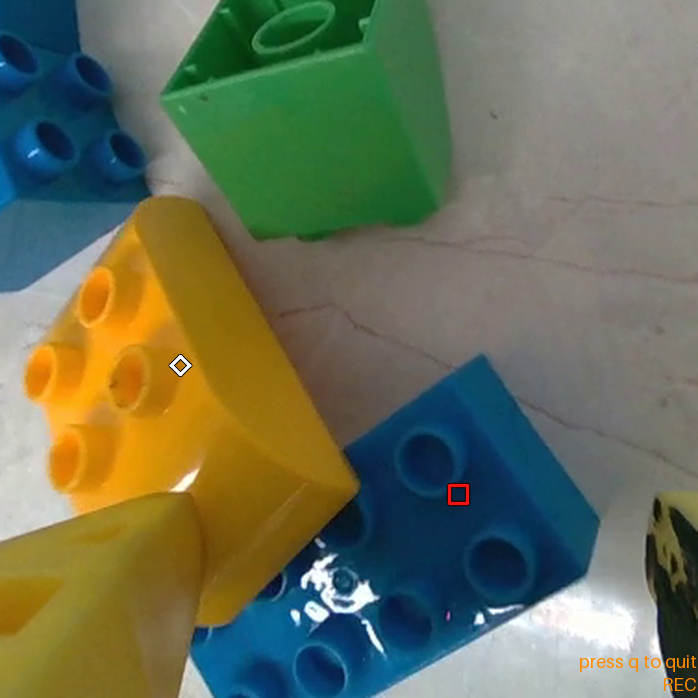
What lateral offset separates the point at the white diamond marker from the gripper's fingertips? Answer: Left 33 millimetres
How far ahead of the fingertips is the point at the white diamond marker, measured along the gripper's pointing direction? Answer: 13 millimetres
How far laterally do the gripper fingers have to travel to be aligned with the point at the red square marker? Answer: Right 5 millimetres
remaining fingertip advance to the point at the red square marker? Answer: 7 millimetres
